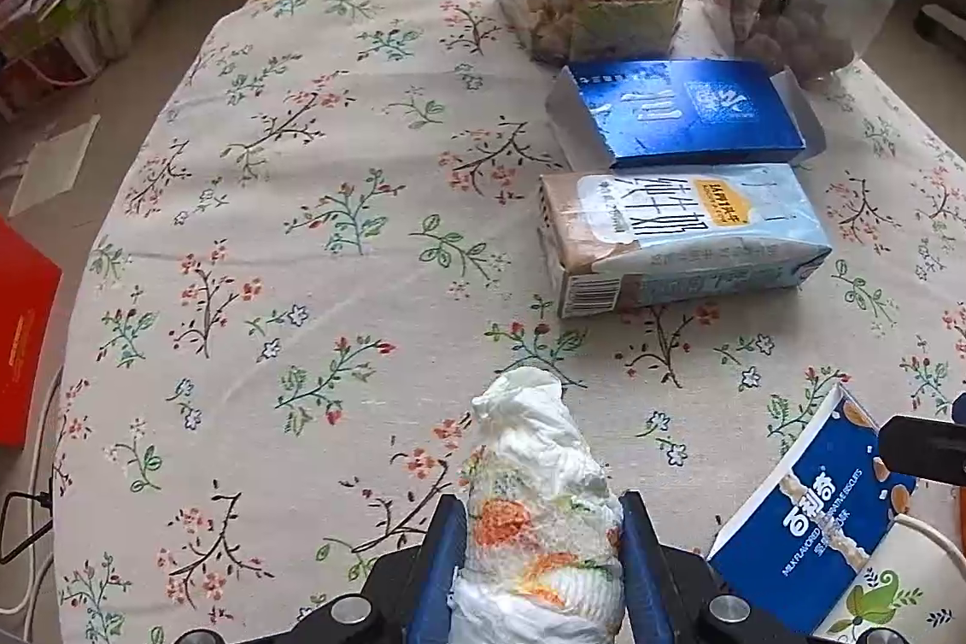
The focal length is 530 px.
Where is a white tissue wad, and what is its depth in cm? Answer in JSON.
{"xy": [539, 585], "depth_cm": 8.5}
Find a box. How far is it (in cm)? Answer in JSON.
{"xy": [624, 238], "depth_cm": 18.6}
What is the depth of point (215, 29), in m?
0.271
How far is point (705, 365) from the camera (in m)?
0.212
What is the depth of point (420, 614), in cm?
7.4
